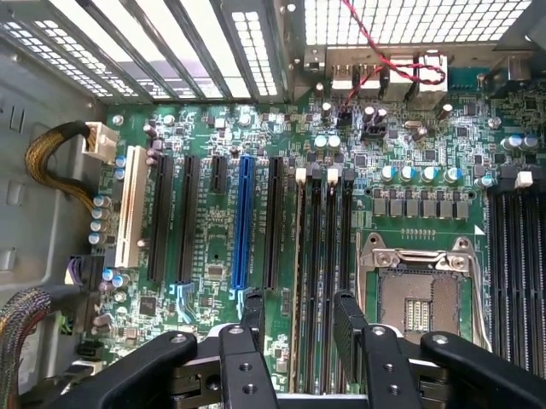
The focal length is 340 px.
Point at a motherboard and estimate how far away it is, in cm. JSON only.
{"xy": [317, 196], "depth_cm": 22.7}
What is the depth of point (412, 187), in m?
0.23
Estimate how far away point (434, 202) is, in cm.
21.9
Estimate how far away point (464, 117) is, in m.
0.23
